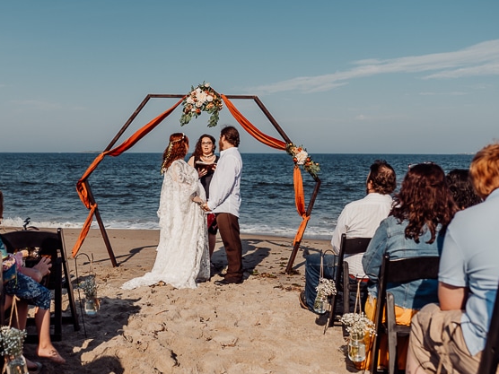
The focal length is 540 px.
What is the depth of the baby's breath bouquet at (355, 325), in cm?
383.8
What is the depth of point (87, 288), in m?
5.184
